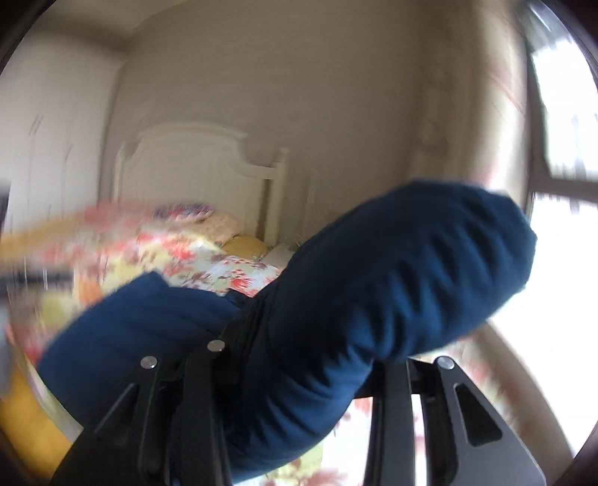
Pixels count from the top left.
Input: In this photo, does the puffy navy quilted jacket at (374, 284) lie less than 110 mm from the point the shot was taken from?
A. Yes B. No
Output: A
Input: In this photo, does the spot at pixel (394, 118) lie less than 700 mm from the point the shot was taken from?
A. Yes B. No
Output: B
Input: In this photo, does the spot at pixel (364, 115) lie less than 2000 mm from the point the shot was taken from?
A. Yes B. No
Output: A
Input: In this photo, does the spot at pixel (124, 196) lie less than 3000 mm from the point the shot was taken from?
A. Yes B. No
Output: A
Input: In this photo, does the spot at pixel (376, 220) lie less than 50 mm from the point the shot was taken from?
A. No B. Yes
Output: A
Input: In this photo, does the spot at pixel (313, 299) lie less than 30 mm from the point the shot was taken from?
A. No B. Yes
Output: A
